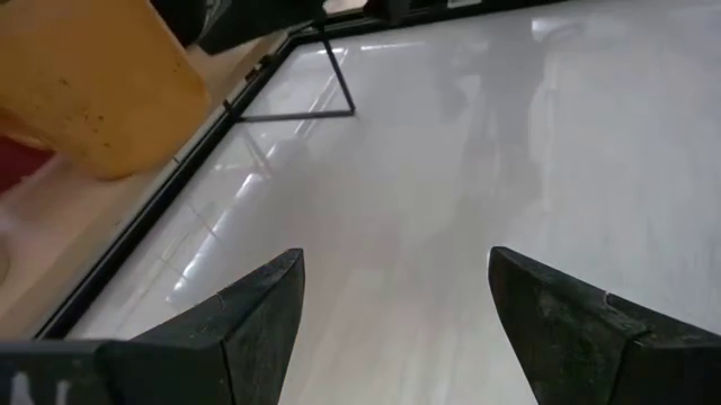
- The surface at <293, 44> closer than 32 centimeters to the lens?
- No
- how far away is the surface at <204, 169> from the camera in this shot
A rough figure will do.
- About 50 centimeters
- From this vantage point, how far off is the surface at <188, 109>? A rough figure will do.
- About 25 centimeters
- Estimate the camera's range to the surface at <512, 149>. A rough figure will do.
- About 34 centimeters
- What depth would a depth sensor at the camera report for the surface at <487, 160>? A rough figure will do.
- About 34 centimeters
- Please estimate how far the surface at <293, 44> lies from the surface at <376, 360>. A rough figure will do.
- About 61 centimeters
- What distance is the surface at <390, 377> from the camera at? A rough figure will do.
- About 24 centimeters
